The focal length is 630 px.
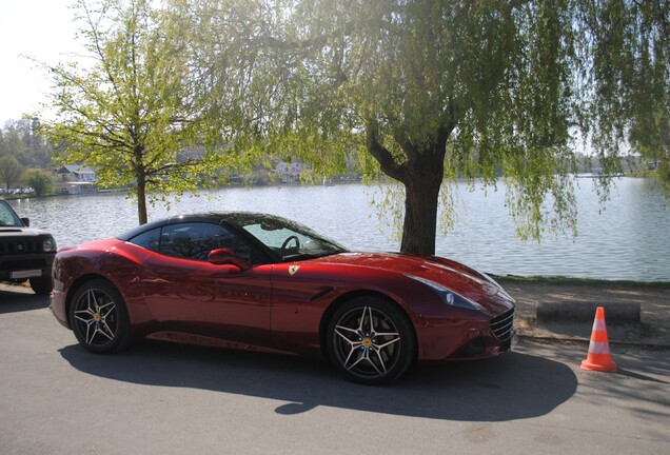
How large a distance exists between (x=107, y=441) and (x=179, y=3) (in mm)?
8881

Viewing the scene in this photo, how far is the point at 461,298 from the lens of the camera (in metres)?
5.14

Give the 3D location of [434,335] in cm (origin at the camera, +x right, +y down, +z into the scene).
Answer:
(78, 85, 498)

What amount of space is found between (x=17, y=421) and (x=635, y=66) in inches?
348

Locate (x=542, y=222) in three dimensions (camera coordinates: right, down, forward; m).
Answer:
(4.25, -0.10, 13.04)

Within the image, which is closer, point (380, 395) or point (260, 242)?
point (380, 395)

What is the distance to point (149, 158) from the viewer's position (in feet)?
48.0

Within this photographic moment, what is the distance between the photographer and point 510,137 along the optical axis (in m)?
9.52

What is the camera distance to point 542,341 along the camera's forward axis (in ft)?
22.0

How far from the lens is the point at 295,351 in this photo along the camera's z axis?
18.0 feet

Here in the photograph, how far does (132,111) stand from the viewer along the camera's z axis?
1377 centimetres

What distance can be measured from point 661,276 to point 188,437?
15.7 m

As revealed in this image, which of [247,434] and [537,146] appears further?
[537,146]

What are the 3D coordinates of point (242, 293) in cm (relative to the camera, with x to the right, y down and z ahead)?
(-82, 59, 564)

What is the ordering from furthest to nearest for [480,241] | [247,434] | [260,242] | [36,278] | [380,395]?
[480,241]
[36,278]
[260,242]
[380,395]
[247,434]

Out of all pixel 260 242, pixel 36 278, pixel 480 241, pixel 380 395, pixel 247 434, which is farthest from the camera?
pixel 480 241

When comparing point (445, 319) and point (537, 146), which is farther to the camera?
point (537, 146)

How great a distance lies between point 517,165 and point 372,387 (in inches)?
301

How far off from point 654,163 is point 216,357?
779 cm

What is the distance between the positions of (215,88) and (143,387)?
22.3 ft

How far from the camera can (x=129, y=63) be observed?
14062 millimetres

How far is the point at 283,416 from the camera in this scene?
4508mm

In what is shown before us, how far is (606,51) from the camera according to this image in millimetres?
9234
